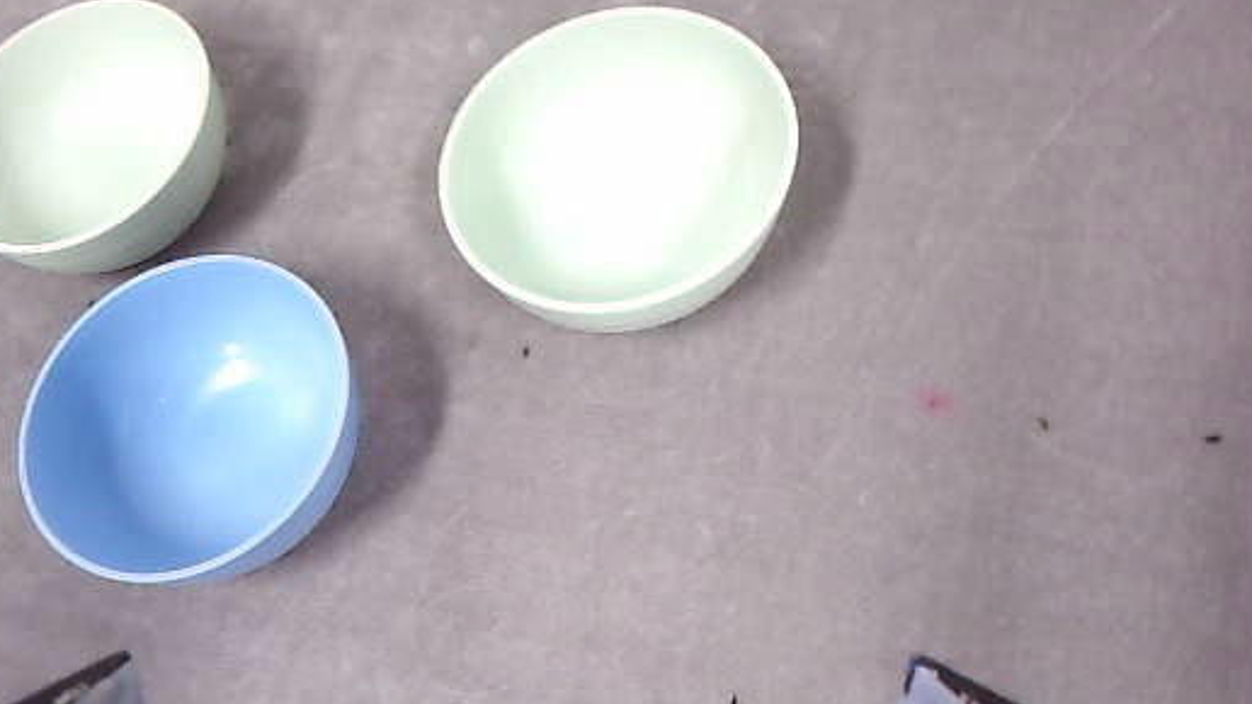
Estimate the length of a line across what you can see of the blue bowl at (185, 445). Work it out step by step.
True size: about 13.6 cm
Edges: (23, 418), (357, 418)
Apparent size = 357 - 23 = 334 px
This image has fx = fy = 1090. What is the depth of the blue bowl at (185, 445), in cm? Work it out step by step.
Distance = focal length * true size / apparent size = 1090 * 13.6 / 334 = 44.4 cm
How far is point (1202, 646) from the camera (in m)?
0.355
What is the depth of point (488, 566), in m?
0.425
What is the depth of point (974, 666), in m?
0.370
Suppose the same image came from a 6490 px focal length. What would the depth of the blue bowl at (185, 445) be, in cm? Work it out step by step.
Distance = focal length * true size / apparent size = 6490 * 13.6 / 334 = 264.3 cm
